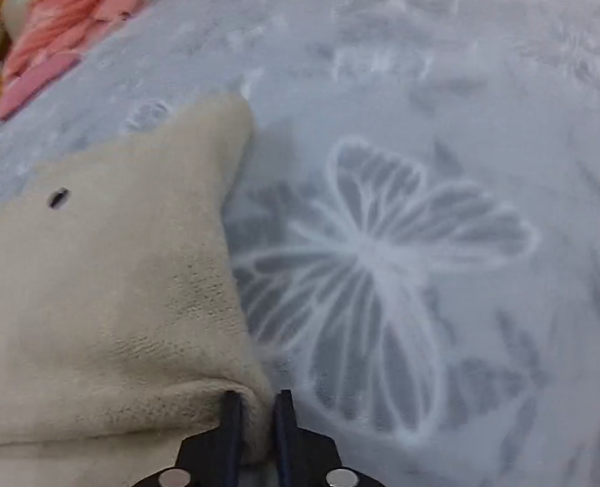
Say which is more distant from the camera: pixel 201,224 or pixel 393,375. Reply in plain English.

I think pixel 201,224.

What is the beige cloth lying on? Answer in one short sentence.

The beige cloth is lying on a grey-blue sheet with a butterfly pattern.

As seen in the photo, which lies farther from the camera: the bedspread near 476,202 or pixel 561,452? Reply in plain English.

The bedspread near 476,202 sits farther back.

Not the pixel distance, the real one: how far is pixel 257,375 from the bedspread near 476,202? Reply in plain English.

Somewhere around 10.9 cm.

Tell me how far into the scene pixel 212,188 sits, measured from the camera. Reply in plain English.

I'd estimate 17.2 cm.

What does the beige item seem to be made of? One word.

Fabric

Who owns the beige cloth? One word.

Unknown

